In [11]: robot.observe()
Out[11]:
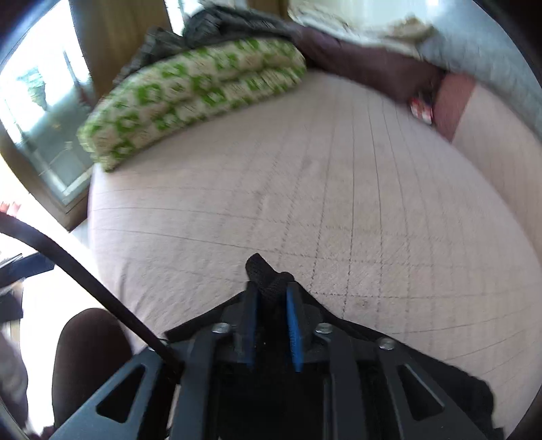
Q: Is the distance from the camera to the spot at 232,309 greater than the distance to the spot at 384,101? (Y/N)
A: N
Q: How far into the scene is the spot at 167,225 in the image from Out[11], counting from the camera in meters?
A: Maybe 0.211 m.
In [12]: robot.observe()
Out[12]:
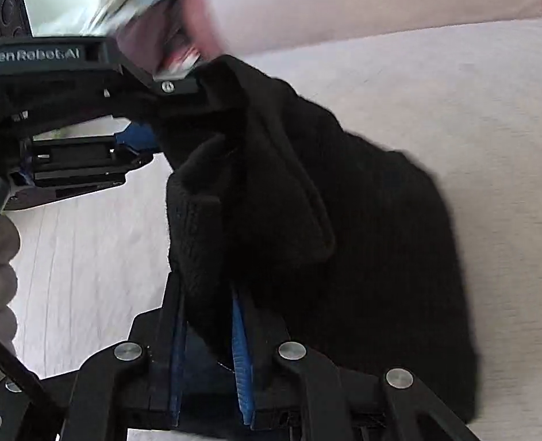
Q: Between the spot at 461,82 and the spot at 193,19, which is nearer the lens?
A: The spot at 461,82, by the look of it.
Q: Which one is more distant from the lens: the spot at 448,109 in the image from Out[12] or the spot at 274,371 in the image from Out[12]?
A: Probably the spot at 448,109 in the image from Out[12].
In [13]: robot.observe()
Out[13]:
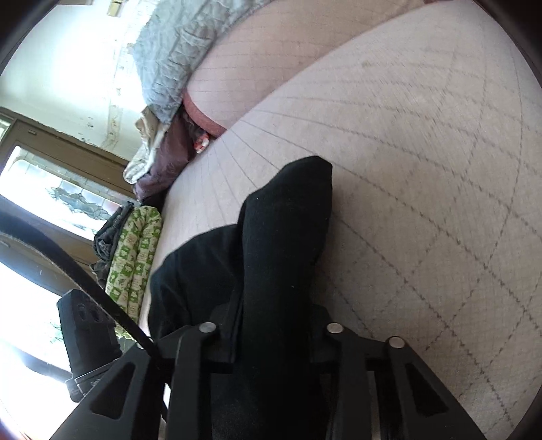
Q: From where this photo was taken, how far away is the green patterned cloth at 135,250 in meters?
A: It's roughly 0.602 m from the lens.
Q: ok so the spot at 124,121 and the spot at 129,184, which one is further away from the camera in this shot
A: The spot at 129,184 is more distant.
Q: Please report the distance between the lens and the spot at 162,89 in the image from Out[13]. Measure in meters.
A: Its depth is about 0.447 m.
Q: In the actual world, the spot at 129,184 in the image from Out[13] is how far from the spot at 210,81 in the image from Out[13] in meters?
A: approx 1.042 m
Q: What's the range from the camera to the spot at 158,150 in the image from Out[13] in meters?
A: Roughly 0.603 m from the viewpoint.
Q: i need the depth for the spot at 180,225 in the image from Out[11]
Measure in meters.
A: It's 0.210 m away.
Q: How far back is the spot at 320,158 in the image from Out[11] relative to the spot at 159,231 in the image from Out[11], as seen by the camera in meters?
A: Just about 0.041 m.
